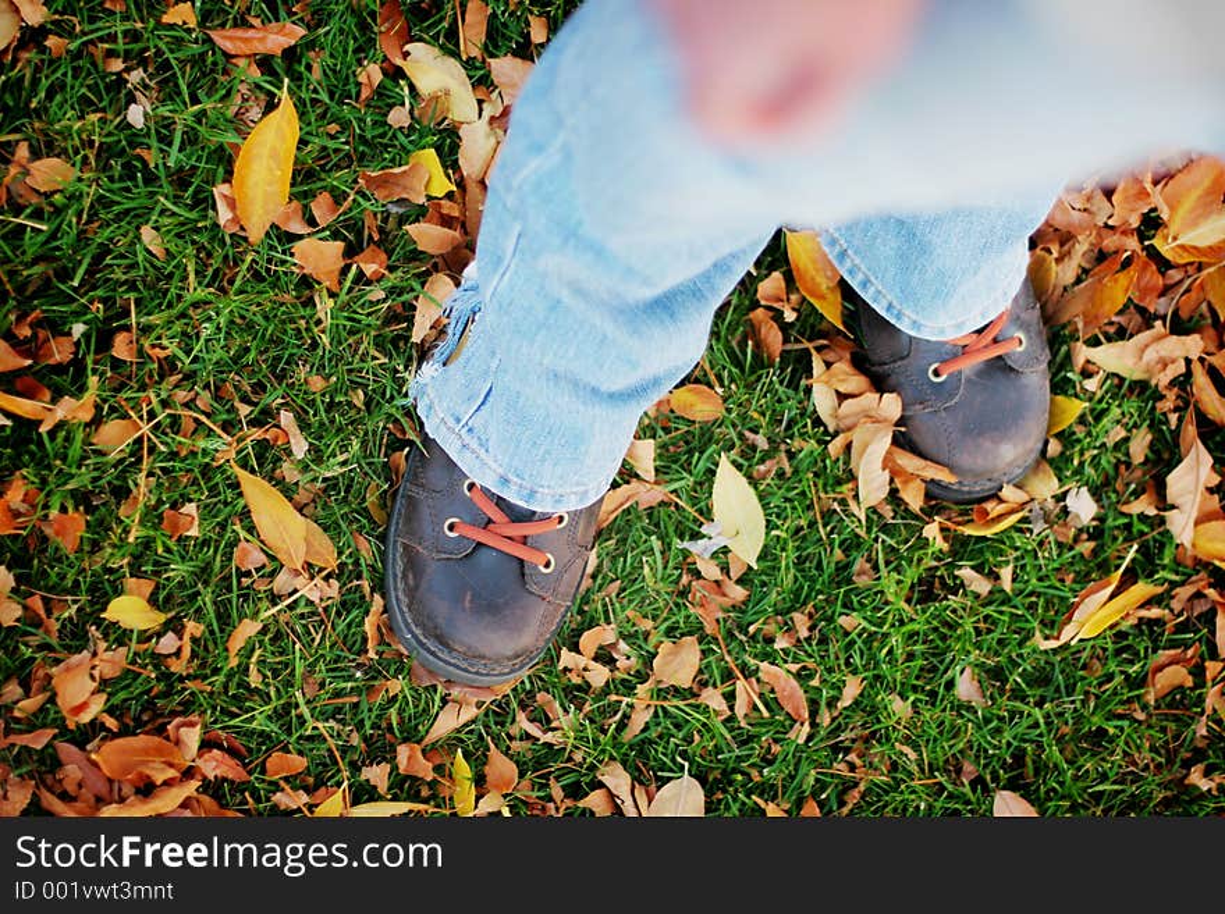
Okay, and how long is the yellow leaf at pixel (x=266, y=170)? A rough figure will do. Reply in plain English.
About 8 cm, I think.
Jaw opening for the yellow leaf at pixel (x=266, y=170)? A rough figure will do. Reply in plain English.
Something like 3 cm.
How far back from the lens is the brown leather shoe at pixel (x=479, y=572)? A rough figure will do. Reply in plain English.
Looks like 80 cm.
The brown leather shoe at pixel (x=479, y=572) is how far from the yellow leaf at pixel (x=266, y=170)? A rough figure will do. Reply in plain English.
It comes to 25 cm.
